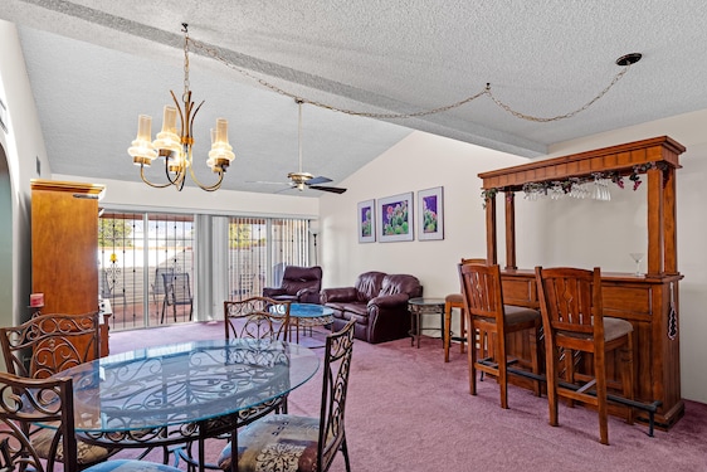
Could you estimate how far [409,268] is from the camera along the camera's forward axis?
5997 mm

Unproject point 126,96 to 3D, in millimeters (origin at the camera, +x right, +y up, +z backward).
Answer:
(-2405, 1479, -4357)

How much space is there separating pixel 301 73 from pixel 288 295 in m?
4.99

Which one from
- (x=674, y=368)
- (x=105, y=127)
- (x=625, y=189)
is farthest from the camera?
(x=105, y=127)

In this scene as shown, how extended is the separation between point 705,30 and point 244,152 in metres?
5.21

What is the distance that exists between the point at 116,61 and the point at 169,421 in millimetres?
3693

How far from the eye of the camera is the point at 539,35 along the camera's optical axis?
212 cm

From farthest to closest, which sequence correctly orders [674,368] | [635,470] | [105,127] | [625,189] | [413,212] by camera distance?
1. [413,212]
2. [105,127]
3. [625,189]
4. [674,368]
5. [635,470]

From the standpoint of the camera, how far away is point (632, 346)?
2695 mm

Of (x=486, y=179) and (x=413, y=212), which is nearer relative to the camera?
(x=486, y=179)

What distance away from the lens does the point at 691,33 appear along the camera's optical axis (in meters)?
2.04

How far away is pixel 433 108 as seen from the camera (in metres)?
3.19

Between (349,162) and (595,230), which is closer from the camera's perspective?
(595,230)

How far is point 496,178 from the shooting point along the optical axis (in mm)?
3647

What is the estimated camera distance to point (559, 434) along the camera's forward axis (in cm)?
249

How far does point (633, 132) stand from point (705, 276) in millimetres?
1383

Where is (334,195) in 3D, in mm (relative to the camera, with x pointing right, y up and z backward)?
(-367, 783, -7785)

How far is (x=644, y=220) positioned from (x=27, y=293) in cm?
559

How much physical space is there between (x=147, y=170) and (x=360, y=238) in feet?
11.6

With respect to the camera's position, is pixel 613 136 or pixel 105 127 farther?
pixel 105 127

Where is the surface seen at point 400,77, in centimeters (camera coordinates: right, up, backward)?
(32, 106, -266)

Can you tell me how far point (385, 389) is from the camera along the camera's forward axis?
345 cm

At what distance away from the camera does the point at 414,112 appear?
318 centimetres
